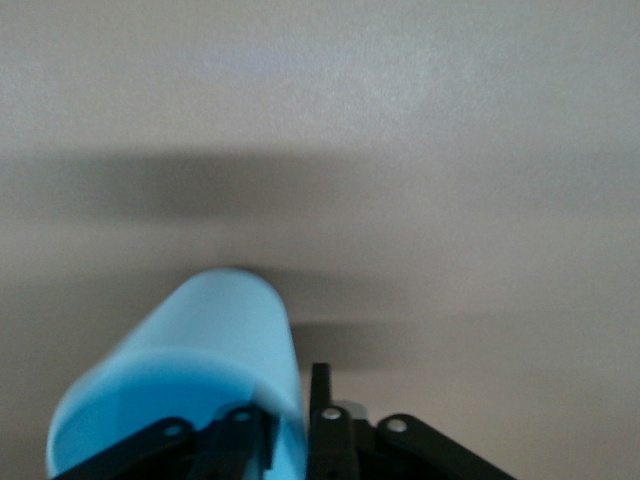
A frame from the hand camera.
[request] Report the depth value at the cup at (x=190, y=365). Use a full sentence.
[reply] The distance between the lens and the cup at (x=190, y=365) is 11.5 centimeters.
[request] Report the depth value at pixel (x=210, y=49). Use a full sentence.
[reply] The distance between the lens and pixel (x=210, y=49) is 15.5 centimeters.
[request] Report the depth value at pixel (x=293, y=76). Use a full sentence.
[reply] The distance between the lens and pixel (x=293, y=76) is 15.9 centimeters.
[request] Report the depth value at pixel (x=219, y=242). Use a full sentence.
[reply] The distance between the lens and pixel (x=219, y=242) is 17.8 centimeters.
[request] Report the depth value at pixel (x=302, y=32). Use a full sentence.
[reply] The distance between the lens and pixel (x=302, y=32) is 15.5 centimeters.
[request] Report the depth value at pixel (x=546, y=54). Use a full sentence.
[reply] The distance between the lens and pixel (x=546, y=54) is 16.1 centimeters.
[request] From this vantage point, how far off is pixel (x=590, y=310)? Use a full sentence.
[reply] The range from the camera to pixel (x=590, y=310) is 19.6 centimeters.
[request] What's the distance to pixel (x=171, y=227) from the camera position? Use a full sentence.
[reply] The camera sees pixel (x=171, y=227) at a depth of 17.5 centimeters.
